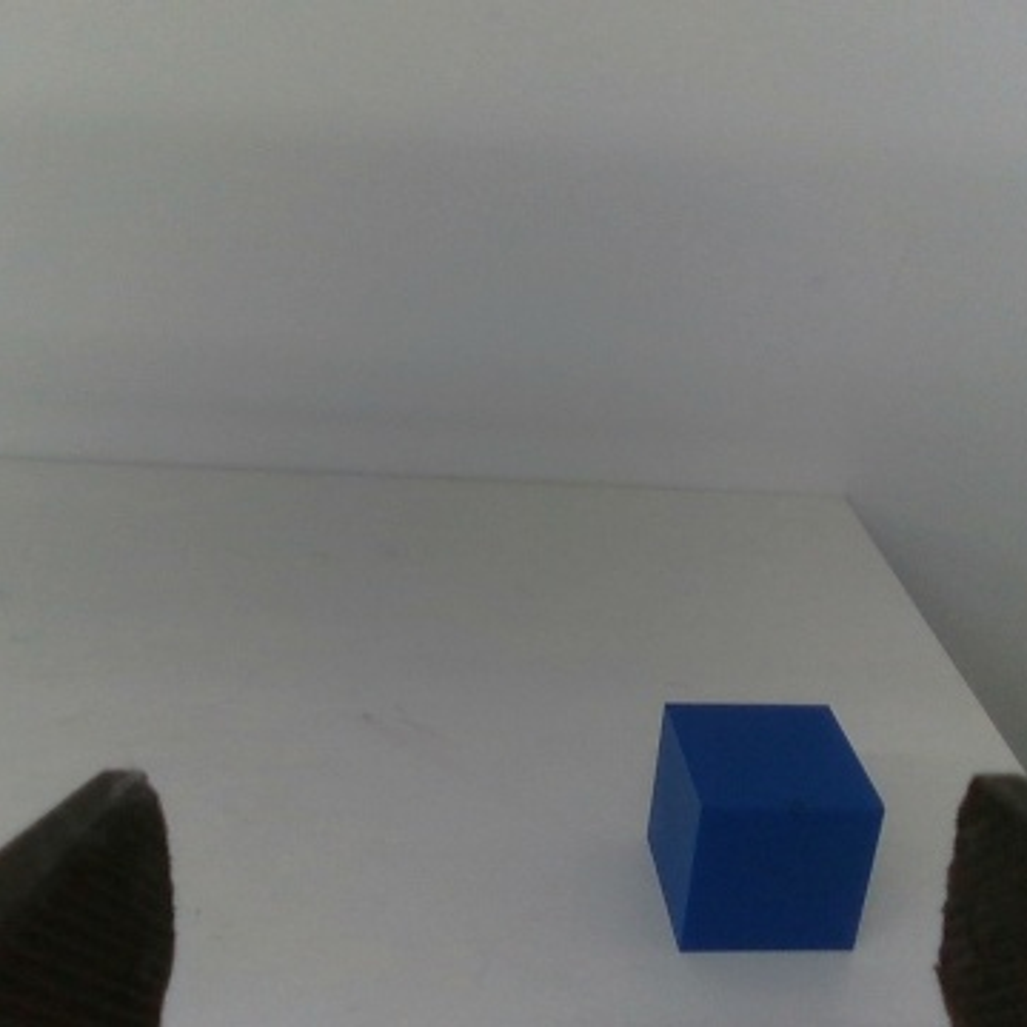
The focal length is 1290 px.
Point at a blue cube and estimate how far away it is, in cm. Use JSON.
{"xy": [757, 828], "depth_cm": 33.4}
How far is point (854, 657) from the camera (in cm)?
51.4
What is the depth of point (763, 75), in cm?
57.9
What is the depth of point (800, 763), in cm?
35.1
